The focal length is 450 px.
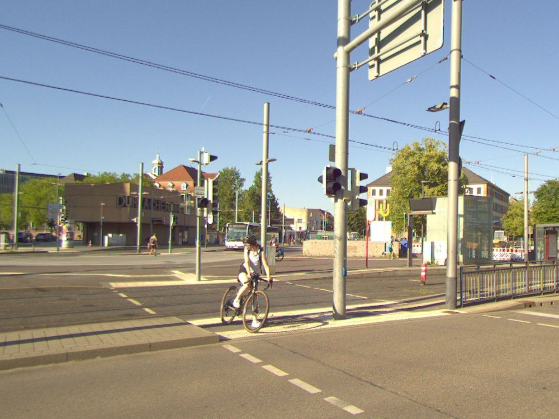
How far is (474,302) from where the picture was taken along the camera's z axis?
10.3 meters

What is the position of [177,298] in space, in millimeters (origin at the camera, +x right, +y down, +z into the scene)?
(-2609, 2222, 11899)

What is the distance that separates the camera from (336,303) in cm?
891

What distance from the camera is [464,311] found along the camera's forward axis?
941cm

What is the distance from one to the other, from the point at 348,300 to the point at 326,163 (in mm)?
4054

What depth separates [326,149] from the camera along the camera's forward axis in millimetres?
9226

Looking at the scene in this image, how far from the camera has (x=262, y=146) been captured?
65.1ft

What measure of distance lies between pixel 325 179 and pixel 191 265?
1312cm

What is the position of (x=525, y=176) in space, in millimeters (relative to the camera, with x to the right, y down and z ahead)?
(16931, -2208, 29057)

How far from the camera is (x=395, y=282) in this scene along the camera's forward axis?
1628 centimetres

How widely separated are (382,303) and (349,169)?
3.58m

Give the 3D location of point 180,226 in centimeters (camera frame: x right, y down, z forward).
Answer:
(-1525, 253, 7199)

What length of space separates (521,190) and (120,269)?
2555 cm

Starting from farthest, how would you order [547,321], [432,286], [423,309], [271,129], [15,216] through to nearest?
[15,216], [271,129], [432,286], [423,309], [547,321]

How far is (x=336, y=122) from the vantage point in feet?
29.7

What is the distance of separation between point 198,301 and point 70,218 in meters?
42.4

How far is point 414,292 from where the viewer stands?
13305mm

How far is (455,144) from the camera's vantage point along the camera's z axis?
10.4 metres

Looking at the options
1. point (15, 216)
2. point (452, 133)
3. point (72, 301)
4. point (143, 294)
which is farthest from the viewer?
point (15, 216)

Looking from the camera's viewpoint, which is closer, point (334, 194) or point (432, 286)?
point (334, 194)

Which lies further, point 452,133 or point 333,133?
point 452,133

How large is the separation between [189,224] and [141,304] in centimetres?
6429
